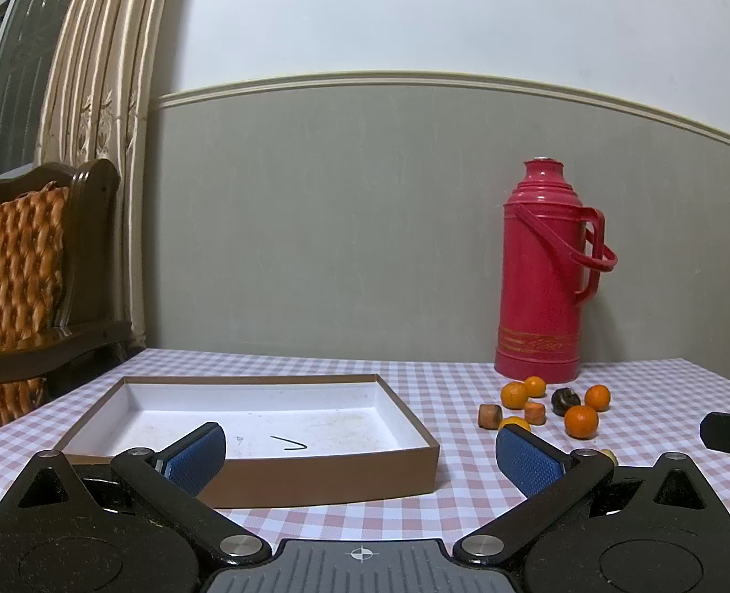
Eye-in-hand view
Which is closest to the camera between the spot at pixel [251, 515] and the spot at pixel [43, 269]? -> The spot at pixel [251, 515]
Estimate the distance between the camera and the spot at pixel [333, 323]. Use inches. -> Approx. 31.0 inches
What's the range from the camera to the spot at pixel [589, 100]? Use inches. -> Approx. 27.6 inches
